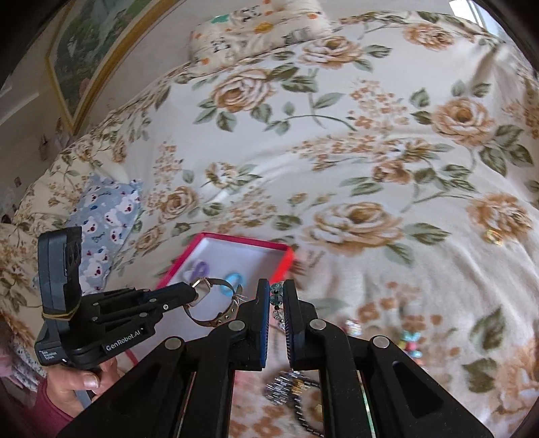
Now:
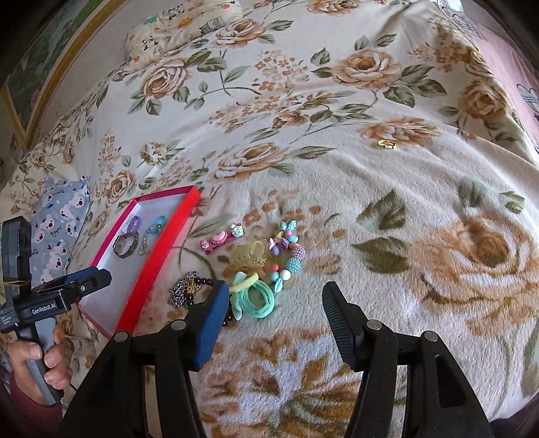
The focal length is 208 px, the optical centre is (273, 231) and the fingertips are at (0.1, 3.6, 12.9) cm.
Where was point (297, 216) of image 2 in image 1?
[418, 324]
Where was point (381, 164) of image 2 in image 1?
[492, 268]
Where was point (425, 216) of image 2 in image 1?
[515, 335]
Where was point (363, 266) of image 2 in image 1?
[466, 386]
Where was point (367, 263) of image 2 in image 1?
[469, 384]
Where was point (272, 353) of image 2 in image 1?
out of view
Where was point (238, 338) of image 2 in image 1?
out of view
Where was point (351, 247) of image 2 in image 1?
[461, 367]
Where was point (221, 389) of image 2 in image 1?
out of view
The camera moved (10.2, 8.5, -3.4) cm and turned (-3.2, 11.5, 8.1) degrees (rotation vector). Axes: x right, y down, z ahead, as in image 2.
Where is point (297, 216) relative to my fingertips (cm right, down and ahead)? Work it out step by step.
Same point in image 1: (418, 324)
Lens distortion: too large to triangulate
Depth by eye ≈ 22.9 cm
Right of the camera = (x - centre x) * depth / focal length = (297 - 273) * 22.9 / 208 = 2.6 cm
Down from the camera = (y - centre y) * depth / focal length = (216 - 231) * 22.9 / 208 = -1.7 cm
Offset = (right, down, depth) - fingertips = (2.6, -1.7, 22.9) - (0.1, 3.6, 12.9) = (2.5, -5.3, 10.0) cm
Between the fingers? no
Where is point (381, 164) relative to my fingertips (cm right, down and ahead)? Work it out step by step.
Same point in image 1: (492, 268)
Lens distortion: too large to triangulate
Depth by eye ≈ 22.9 cm
Right of the camera ≈ 13.7 cm
Down from the camera ≈ -8.5 cm
Offset = (right, down, depth) - fingertips = (13.7, -8.5, 22.9) - (0.1, 3.6, 12.9) = (13.6, -12.1, 10.0) cm
Between the fingers? no
